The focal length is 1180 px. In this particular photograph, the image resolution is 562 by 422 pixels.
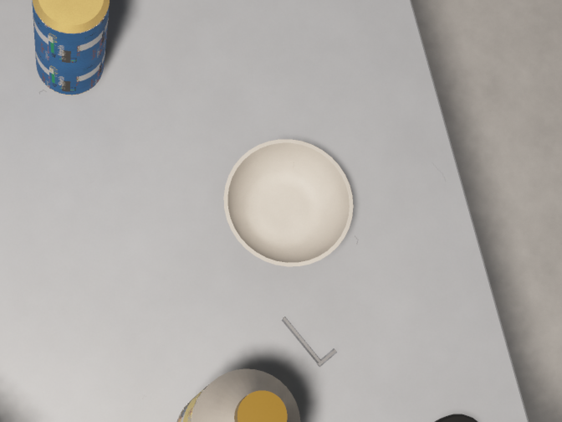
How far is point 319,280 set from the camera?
3.048 feet

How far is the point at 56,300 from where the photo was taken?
88.9 centimetres

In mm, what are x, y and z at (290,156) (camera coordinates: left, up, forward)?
(-8, 43, 932)

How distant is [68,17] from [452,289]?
371mm

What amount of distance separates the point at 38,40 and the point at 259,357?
0.949ft

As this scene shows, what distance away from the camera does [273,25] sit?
97.5 cm

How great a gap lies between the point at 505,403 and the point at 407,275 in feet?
0.412

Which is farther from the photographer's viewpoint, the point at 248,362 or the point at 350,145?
the point at 350,145

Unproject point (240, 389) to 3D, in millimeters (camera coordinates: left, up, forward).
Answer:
(25, -111, 734)

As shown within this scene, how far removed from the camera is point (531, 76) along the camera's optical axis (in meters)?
1.682

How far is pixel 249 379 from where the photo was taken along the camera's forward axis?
747mm

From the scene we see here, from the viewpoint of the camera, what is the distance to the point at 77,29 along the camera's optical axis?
0.805 meters

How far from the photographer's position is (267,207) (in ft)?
3.058

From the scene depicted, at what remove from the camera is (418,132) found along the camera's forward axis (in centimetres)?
97.5

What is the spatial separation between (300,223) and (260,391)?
0.828 ft
